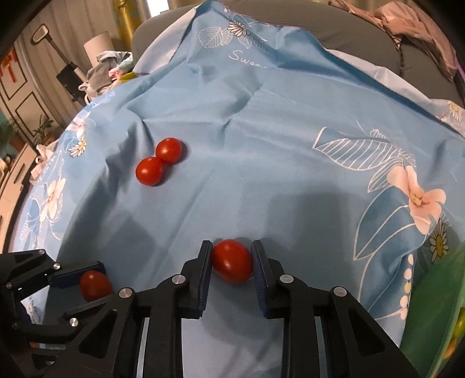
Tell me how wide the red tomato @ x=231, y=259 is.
2.4 cm
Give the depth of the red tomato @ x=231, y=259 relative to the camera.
10.5 cm
